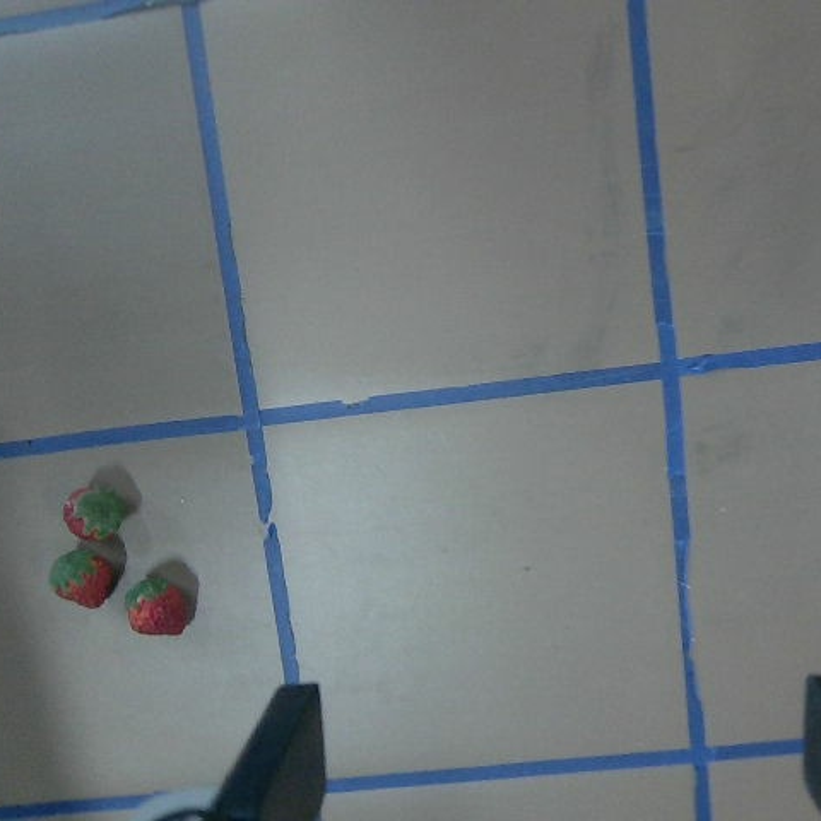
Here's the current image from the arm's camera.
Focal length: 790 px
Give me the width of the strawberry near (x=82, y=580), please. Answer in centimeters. That'd be about 3.7 centimeters.
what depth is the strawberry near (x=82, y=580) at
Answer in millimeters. The depth is 455 millimeters.
